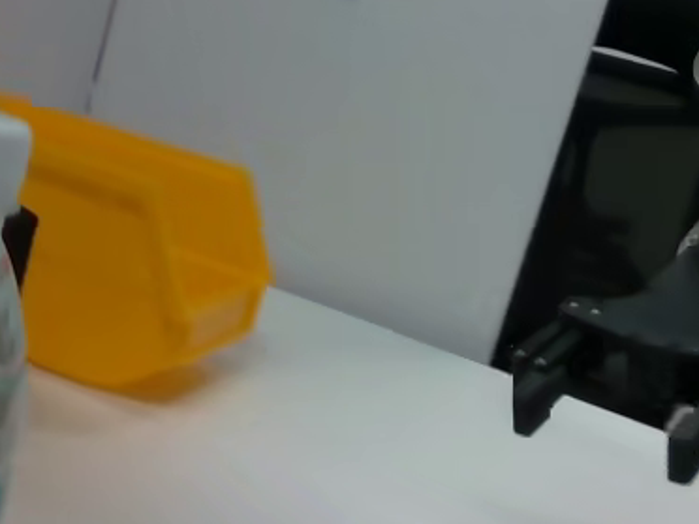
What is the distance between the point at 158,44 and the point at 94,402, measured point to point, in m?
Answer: Around 0.469 m.
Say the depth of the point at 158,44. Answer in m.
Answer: Around 0.974 m.
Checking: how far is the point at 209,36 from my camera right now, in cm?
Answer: Around 96.2 cm.
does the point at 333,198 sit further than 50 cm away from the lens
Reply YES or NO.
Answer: YES.
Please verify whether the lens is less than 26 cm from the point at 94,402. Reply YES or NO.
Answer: NO.
